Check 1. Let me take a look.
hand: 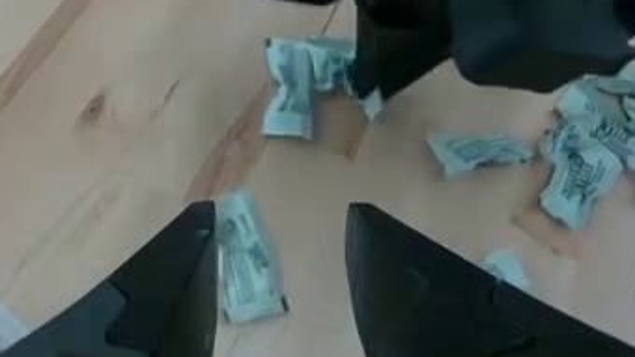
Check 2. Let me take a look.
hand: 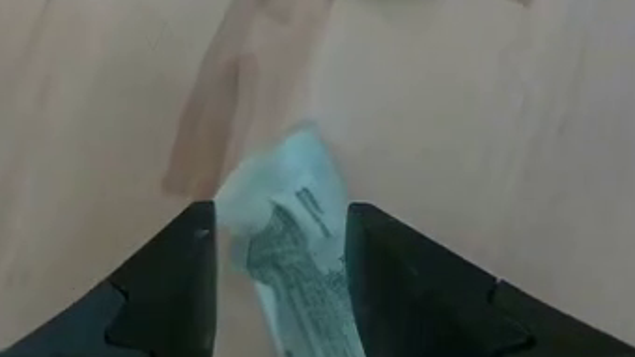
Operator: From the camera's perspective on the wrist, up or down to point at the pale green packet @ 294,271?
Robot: down
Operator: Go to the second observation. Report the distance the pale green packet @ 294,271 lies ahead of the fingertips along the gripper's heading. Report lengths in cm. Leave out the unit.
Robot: 0.8
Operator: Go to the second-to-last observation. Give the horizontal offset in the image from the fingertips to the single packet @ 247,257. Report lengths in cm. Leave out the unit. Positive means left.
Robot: +0.2
